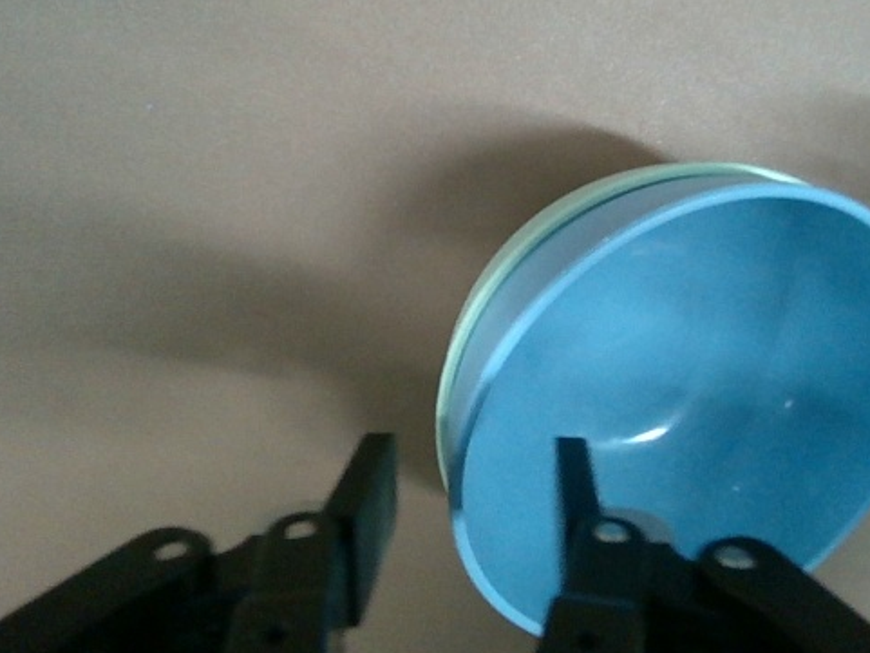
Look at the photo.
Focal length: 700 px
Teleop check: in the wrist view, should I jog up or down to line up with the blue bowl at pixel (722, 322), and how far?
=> 1.1 inches up
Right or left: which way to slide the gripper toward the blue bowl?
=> right
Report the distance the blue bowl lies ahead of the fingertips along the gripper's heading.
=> 2.5 inches
